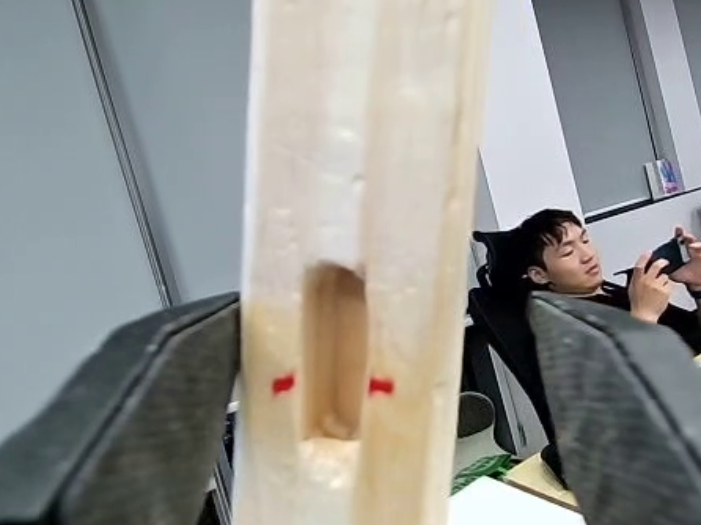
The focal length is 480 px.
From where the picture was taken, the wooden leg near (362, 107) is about 8.0 centimetres away.
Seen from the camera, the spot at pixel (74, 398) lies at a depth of 6.4 centimetres.
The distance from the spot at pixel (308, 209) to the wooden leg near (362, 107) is 1.9 centimetres.
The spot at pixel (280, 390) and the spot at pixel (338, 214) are 3.3 centimetres apart.
